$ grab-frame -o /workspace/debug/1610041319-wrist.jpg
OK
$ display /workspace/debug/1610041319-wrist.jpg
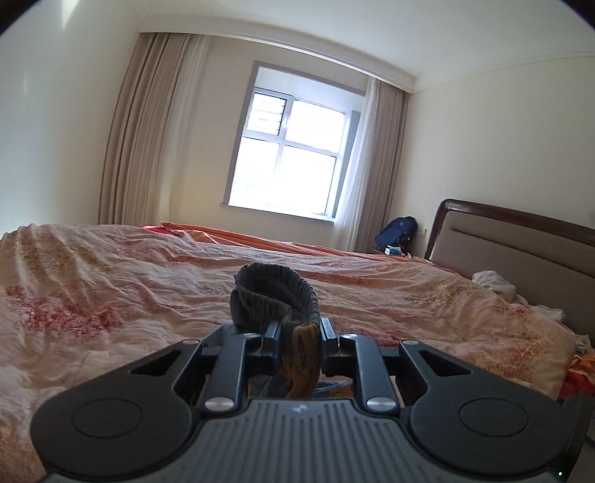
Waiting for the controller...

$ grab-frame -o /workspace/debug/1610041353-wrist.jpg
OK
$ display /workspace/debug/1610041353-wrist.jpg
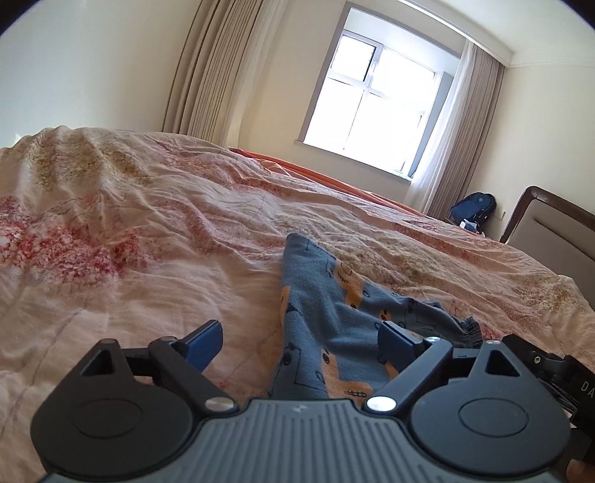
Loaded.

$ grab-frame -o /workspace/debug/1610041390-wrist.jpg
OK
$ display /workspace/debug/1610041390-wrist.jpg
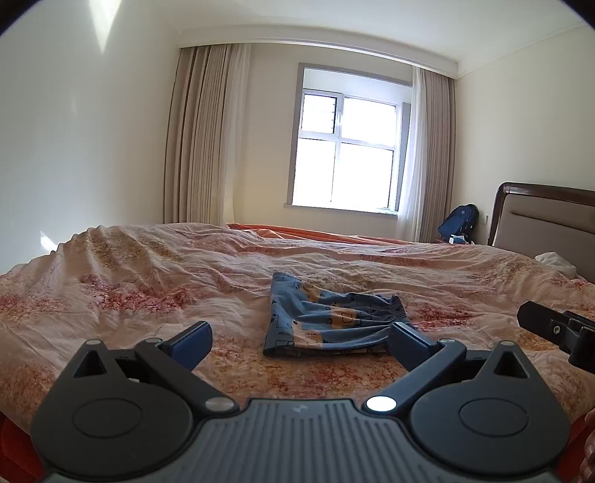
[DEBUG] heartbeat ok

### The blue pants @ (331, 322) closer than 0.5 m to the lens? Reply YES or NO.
YES

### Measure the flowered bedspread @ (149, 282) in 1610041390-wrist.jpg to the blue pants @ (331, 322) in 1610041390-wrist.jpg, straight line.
A straight line from the flowered bedspread @ (149, 282) in 1610041390-wrist.jpg to the blue pants @ (331, 322) in 1610041390-wrist.jpg would be 0.36 m long.

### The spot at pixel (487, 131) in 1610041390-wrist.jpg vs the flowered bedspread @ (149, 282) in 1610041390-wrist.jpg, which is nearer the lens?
Between the flowered bedspread @ (149, 282) in 1610041390-wrist.jpg and the spot at pixel (487, 131) in 1610041390-wrist.jpg, the nearer to the camera turns out to be the flowered bedspread @ (149, 282) in 1610041390-wrist.jpg.

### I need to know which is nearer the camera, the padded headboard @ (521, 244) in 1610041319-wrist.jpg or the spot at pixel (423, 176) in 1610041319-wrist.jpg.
Of the padded headboard @ (521, 244) in 1610041319-wrist.jpg and the spot at pixel (423, 176) in 1610041319-wrist.jpg, the shallower in depth is the padded headboard @ (521, 244) in 1610041319-wrist.jpg.

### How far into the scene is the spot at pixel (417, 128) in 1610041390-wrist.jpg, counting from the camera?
In camera coordinates, the spot at pixel (417, 128) in 1610041390-wrist.jpg has a depth of 2.68 m.

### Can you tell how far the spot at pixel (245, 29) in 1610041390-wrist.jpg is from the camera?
The spot at pixel (245, 29) in 1610041390-wrist.jpg has a depth from the camera of 2.18 m.

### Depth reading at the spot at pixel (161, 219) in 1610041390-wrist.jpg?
The estimated depth of the spot at pixel (161, 219) in 1610041390-wrist.jpg from the camera is 2.71 m.

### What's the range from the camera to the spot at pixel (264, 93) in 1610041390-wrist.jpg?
In camera coordinates, the spot at pixel (264, 93) in 1610041390-wrist.jpg has a depth of 2.63 m.

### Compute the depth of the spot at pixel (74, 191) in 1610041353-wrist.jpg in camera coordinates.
The camera sees the spot at pixel (74, 191) in 1610041353-wrist.jpg at a depth of 0.27 m.

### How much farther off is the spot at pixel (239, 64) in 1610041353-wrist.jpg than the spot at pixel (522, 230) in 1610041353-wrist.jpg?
Relative to the spot at pixel (522, 230) in 1610041353-wrist.jpg, the spot at pixel (239, 64) in 1610041353-wrist.jpg is further back by 0.50 m.

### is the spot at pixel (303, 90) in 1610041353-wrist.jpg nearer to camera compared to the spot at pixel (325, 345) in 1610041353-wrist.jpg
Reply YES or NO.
NO

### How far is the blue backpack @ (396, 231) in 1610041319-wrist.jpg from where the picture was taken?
Measured from the camera, the blue backpack @ (396, 231) in 1610041319-wrist.jpg is 2.69 m away.

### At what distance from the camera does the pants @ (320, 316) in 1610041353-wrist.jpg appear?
Along the camera's viewing axis, the pants @ (320, 316) in 1610041353-wrist.jpg is 0.21 m out.

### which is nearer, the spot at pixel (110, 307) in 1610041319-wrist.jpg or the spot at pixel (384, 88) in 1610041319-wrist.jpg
Measured from the camera, the closer of the spot at pixel (110, 307) in 1610041319-wrist.jpg and the spot at pixel (384, 88) in 1610041319-wrist.jpg is the spot at pixel (110, 307) in 1610041319-wrist.jpg.

